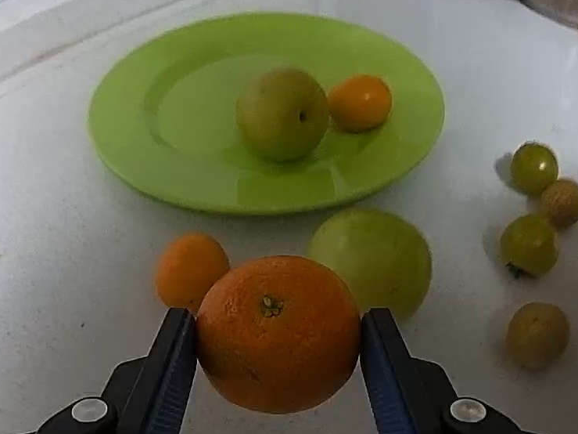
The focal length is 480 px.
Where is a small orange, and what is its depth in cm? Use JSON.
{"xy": [276, 328], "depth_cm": 10.4}
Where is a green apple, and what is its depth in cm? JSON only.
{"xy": [281, 109], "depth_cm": 23.4}
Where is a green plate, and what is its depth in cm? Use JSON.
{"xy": [163, 130], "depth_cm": 28.6}
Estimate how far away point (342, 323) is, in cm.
10.8
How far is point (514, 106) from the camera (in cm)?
31.4
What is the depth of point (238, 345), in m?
0.10
